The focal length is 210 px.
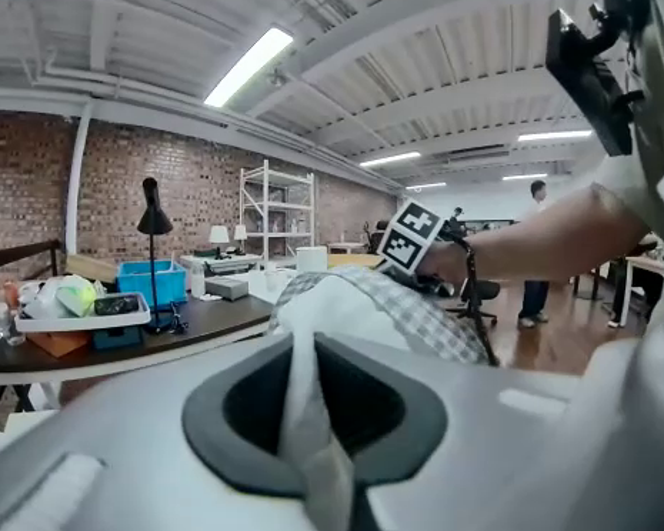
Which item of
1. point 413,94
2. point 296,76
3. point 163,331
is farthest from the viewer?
point 413,94

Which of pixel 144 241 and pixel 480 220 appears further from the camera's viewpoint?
pixel 480 220

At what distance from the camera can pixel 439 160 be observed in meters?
4.618

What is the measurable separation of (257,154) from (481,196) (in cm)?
547.5

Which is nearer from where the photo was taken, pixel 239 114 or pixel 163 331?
pixel 163 331

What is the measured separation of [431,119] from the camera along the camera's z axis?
3.087 meters

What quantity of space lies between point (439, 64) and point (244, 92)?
2.485 metres

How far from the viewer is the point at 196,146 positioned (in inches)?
88.21

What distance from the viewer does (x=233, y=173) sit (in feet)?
9.033

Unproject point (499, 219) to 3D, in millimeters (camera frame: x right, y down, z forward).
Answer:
(4331, -1022, 4890)

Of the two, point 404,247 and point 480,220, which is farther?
point 480,220

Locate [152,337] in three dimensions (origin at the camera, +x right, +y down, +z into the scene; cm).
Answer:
(-53.5, 24.6, 52.7)

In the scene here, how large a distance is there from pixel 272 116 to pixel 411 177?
4.145 m

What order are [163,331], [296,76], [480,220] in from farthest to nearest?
[480,220]
[296,76]
[163,331]

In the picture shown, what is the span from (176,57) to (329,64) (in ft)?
5.410

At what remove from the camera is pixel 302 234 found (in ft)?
10.245

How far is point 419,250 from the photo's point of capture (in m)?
0.299

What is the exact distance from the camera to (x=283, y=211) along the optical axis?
3.563m

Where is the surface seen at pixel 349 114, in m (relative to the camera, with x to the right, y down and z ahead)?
(0.276, -1.934, 2.399)

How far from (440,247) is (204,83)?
3105mm

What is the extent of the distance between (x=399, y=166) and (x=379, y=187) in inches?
36.90

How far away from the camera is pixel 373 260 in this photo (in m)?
2.312

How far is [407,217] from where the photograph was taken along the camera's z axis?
1.010 feet
